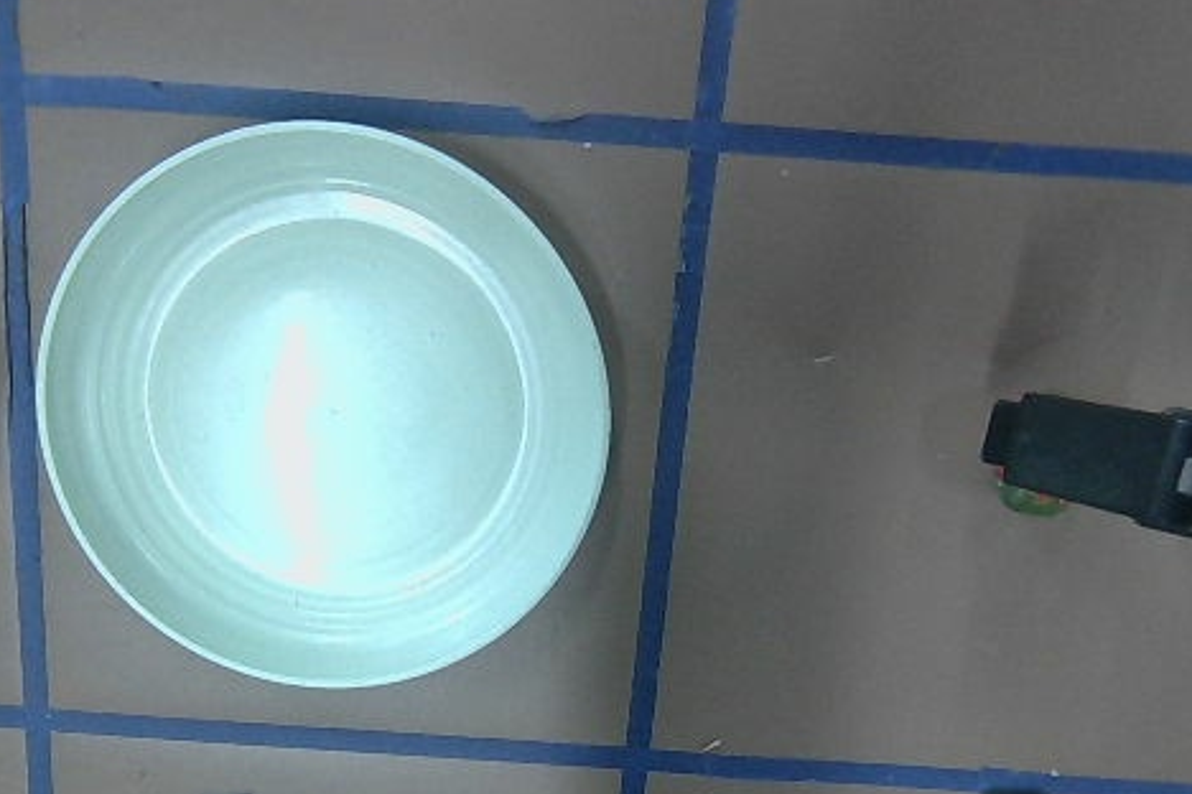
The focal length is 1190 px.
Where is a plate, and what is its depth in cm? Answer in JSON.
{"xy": [324, 408], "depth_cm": 42.7}
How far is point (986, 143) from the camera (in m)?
0.41
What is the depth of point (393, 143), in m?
0.39
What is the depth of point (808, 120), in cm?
40.5
